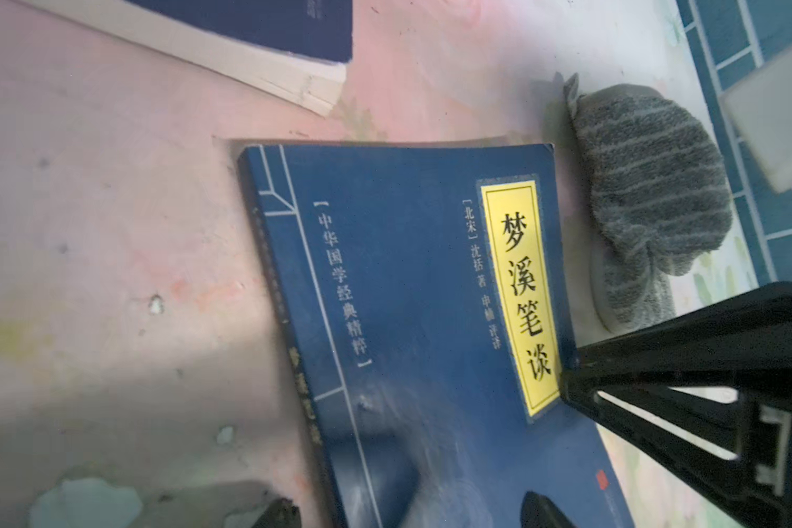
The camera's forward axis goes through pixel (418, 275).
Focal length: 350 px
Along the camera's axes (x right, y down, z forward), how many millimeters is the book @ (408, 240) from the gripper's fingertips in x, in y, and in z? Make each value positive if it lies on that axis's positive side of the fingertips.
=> (-1, -69, 25)
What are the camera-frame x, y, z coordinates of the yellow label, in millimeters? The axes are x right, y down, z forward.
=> (43, -39, 151)
